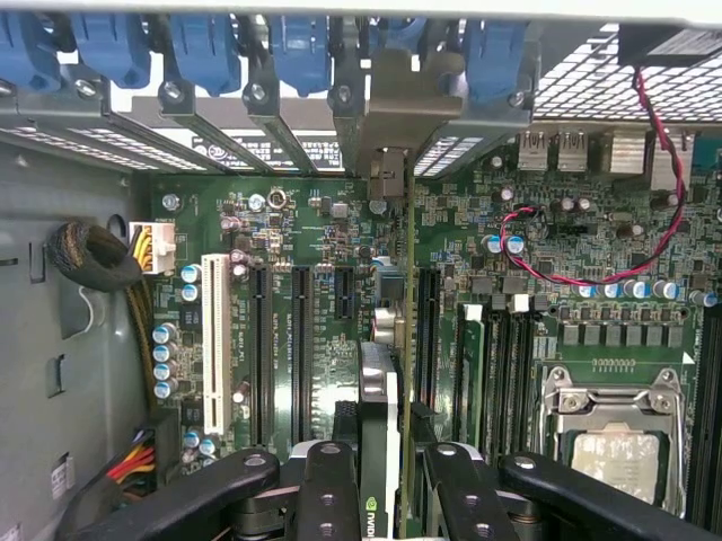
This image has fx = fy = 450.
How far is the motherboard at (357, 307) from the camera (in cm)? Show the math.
Actual size ~ 27.3 cm
Opposite edges: (155, 291), (701, 335)
Apparent size = sqrt((701 - 155)**2 + (335 - 291)**2) = 548 px
Depth = focal length * actual size / apparent size = 450 * 27.3 / 548 = 22.4 cm
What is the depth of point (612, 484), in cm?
22.1
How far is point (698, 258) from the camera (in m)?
0.218
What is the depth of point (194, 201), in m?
0.214
